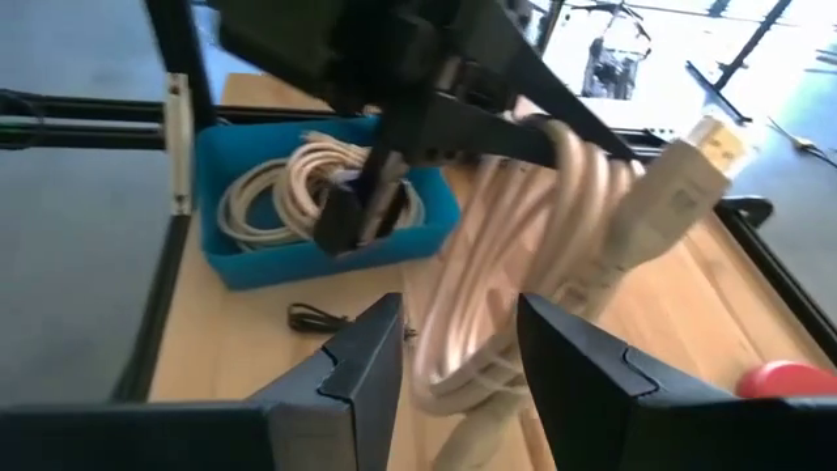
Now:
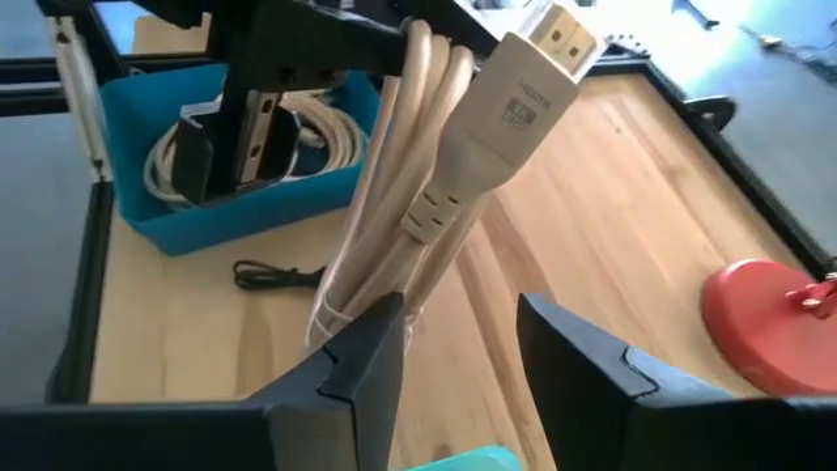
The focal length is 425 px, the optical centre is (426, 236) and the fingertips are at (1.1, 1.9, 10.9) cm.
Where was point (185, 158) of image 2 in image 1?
[333, 216]
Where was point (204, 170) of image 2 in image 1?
[349, 228]
